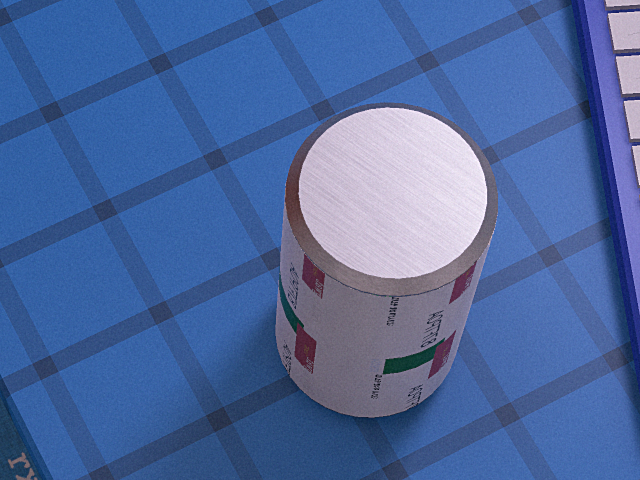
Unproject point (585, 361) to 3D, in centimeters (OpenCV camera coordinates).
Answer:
(9.6, 4.4, 71.7)

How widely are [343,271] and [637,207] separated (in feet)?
0.567

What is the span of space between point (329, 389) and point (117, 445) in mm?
79

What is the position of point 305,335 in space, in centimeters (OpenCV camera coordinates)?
(-0.5, 3.2, 65.5)

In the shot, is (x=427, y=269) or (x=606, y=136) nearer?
(x=427, y=269)

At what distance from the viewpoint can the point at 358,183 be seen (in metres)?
0.606

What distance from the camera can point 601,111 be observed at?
29.30 inches

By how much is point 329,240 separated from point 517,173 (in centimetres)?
16.7

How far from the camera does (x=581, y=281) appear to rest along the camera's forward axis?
73.0 centimetres

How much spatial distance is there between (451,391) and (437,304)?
0.105 m

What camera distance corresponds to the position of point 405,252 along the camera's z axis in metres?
0.598

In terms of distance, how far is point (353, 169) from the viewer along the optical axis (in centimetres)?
60.8

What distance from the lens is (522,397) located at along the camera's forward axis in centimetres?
71.0

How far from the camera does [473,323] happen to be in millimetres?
721

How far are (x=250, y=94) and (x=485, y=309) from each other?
0.123m

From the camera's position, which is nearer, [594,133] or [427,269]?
[427,269]

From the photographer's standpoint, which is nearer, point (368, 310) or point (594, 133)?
point (368, 310)

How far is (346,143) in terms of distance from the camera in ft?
2.007

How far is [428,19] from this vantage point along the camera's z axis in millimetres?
772

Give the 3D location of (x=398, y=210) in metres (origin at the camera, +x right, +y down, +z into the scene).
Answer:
(0.024, -0.009, 0.603)

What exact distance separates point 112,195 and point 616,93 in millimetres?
194
